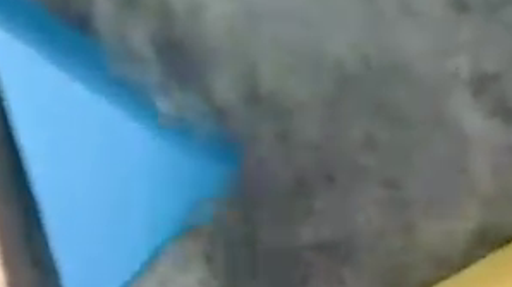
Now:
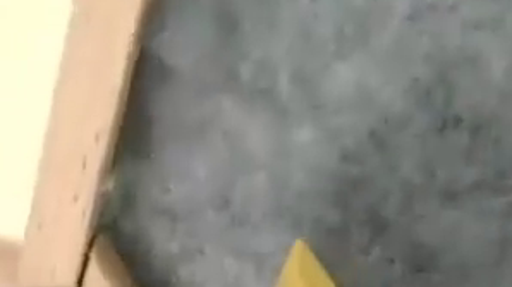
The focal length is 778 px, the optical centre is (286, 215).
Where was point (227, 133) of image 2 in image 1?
out of view
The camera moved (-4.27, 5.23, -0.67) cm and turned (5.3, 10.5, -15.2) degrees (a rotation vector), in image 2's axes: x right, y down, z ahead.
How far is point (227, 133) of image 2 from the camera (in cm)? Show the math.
Same point in image 1: out of view, so can't triangulate
Depth by eye ≈ 12.5 cm
